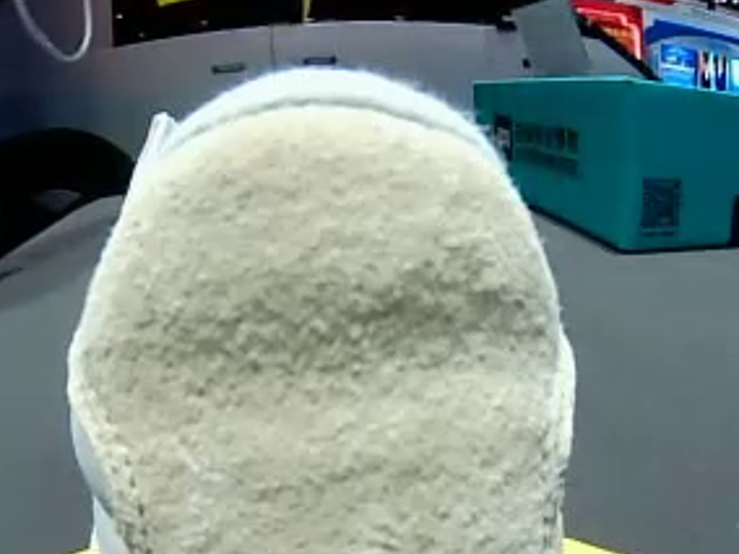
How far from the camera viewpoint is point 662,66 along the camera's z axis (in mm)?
4495

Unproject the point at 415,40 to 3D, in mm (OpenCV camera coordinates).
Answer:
(228, -1163, 2525)

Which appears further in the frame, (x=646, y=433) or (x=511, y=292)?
(x=646, y=433)

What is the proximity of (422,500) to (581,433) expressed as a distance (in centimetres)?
17.2

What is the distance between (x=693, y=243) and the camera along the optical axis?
419mm

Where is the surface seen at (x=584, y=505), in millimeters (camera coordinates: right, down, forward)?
(70, 71, 156)

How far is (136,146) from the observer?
2393 mm

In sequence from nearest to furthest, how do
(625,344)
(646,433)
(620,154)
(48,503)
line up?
(48,503) < (646,433) < (625,344) < (620,154)

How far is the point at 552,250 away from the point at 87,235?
20.69 inches

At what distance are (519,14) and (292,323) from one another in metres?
1.024

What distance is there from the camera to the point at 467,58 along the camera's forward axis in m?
2.587

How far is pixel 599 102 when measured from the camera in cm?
41.8

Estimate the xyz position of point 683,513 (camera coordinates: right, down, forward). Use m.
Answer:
(0.103, 0.073, 0.146)

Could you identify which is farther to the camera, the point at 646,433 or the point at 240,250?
the point at 646,433

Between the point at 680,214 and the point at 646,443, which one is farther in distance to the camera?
the point at 680,214

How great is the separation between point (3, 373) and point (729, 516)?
358 mm

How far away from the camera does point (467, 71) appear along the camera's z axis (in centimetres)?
260.0

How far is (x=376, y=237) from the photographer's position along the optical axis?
0.046 metres

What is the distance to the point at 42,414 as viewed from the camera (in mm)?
225

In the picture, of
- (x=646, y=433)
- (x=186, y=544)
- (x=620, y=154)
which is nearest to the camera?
(x=186, y=544)

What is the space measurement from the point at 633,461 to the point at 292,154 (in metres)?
0.182

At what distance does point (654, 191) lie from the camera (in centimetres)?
40.0

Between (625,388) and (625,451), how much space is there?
0.049 m
